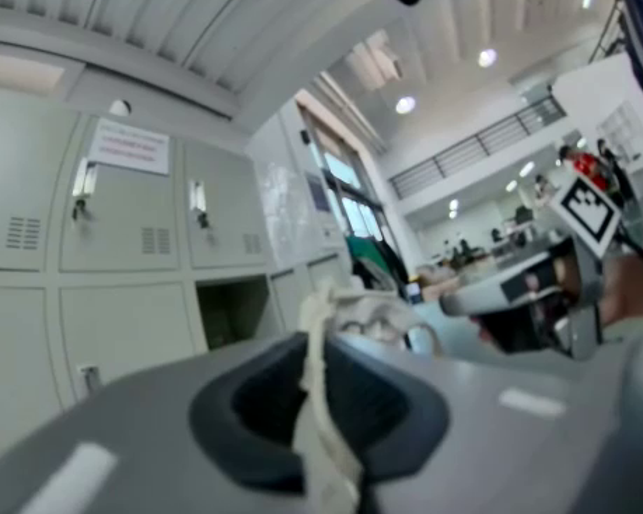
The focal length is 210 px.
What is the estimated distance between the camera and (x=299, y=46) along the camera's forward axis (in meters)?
0.98

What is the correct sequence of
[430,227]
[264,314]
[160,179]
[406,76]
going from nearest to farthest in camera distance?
[160,179]
[264,314]
[406,76]
[430,227]

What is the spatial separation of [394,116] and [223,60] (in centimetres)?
557.5

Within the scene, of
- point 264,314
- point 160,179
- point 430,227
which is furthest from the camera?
point 430,227

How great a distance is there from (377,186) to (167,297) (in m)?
5.38

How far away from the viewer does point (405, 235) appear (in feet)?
16.30

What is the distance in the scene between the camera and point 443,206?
5.27m

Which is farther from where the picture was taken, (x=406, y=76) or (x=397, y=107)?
(x=397, y=107)

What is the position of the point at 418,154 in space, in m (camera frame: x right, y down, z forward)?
(2.679, -2.720, 5.068)

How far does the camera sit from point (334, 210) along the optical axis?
229.8 cm

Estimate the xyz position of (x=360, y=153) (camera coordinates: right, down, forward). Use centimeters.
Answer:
(109.9, -279.8, 526.1)

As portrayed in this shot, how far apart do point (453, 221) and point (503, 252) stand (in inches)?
64.58

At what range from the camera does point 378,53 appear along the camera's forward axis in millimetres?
3072

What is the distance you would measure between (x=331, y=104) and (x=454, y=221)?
4.63m

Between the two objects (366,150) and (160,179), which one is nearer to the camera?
(160,179)

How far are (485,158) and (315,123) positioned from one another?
170.23 inches

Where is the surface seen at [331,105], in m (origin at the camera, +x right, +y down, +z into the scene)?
(0.249, -3.276, 3.884)

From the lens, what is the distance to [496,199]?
190.67 inches

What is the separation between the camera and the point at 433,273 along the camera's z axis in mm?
4604

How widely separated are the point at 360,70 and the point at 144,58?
14.251ft

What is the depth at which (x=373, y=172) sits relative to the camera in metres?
5.18

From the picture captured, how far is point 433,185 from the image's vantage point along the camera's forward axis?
4.99 metres

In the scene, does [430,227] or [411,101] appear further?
[430,227]
